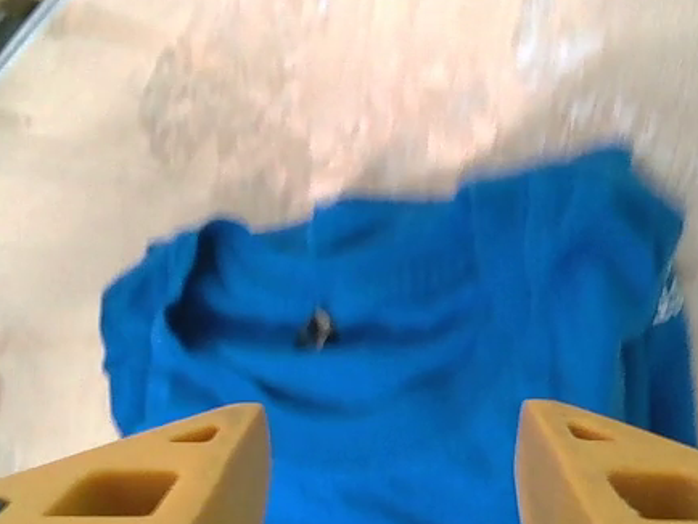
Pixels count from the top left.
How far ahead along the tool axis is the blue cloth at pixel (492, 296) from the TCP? 66 millimeters
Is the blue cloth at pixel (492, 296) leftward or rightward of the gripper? right
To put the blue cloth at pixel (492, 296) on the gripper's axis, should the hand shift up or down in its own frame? down
